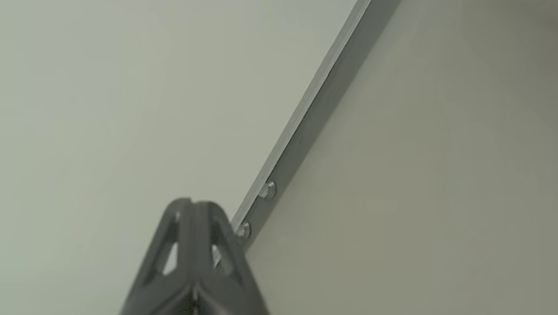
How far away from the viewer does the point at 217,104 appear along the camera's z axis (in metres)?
0.707

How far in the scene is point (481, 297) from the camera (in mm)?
538

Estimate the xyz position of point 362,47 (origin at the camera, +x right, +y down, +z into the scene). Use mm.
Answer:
(126, -171, 795)

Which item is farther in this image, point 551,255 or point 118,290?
point 118,290

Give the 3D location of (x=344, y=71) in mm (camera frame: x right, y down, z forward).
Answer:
(101, -138, 816)

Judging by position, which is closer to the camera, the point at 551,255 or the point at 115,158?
the point at 551,255

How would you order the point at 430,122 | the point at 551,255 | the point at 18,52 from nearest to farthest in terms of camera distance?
1. the point at 551,255
2. the point at 18,52
3. the point at 430,122

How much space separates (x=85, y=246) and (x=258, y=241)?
31.8 centimetres

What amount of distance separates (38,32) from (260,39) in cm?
29.8

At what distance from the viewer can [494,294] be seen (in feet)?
1.729

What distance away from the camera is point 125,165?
0.705 meters

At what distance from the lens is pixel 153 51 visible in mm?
629

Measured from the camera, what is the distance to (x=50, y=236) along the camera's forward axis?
724 mm

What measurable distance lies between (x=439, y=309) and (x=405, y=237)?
0.097 meters

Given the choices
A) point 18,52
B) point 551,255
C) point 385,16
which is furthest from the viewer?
point 385,16

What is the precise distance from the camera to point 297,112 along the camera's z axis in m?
0.763

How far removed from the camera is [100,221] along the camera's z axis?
0.745 meters

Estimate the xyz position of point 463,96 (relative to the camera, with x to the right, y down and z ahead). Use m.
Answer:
(0.212, -0.070, 0.618)

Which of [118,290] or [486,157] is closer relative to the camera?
[486,157]

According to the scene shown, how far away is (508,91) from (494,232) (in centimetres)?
15.3

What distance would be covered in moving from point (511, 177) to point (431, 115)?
0.139m

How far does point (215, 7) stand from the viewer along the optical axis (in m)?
0.629

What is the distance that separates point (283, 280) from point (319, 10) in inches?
16.92
